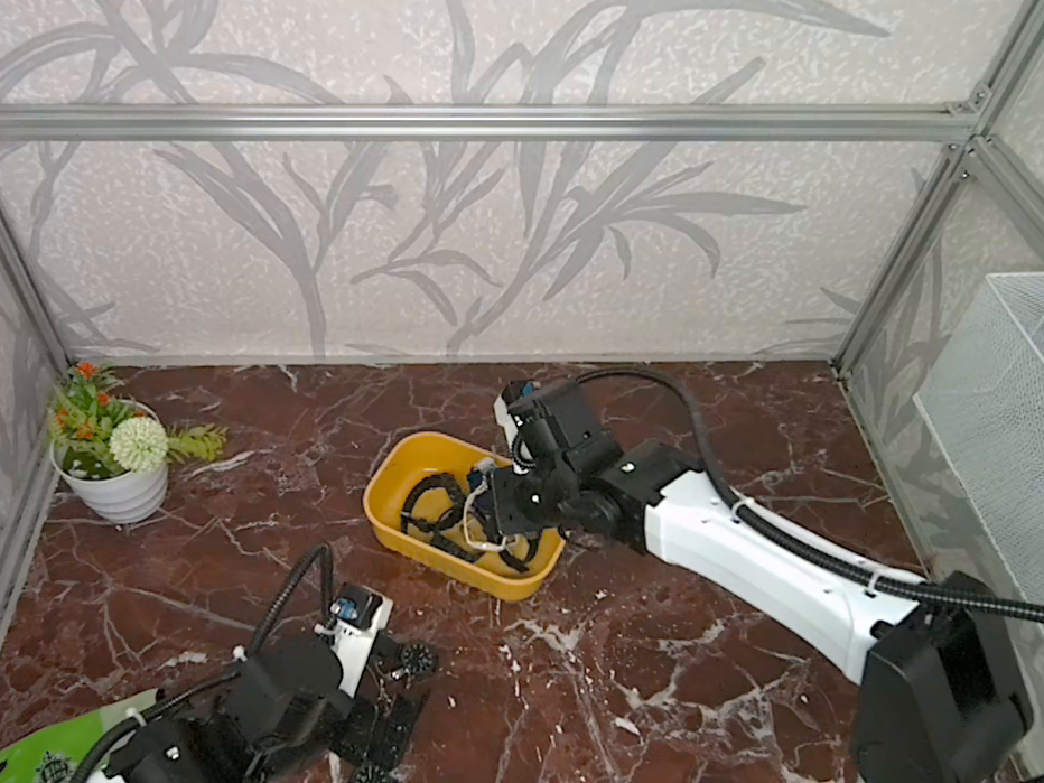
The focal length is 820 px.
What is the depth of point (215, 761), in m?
0.596
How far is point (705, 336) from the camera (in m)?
1.257
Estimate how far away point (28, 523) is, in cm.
107.9
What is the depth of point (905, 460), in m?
1.153
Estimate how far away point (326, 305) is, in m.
1.198
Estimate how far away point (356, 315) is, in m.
1.212
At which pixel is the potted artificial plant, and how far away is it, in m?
(112, 454), 0.940 m
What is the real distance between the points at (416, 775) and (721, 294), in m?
0.785
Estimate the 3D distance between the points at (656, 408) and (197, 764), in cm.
83.0
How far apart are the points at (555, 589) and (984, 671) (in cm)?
54.1
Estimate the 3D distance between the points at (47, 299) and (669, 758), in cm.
100.0
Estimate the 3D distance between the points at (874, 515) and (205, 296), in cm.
95.3
